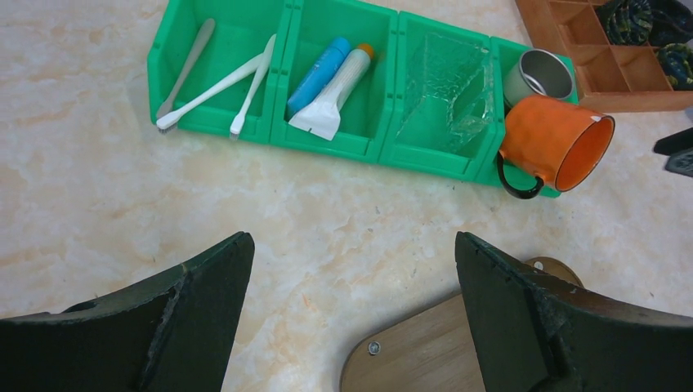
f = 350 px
**Question:** If the blue tube at 325,67 were picked up and set down at the orange plastic mug at 559,135, which way would it have moved across the image: left or right?
**Answer:** right

**Question:** To reach the blue tube at 325,67 in this image, which way should the orange plastic mug at 559,135 go vertically?
**Answer:** up

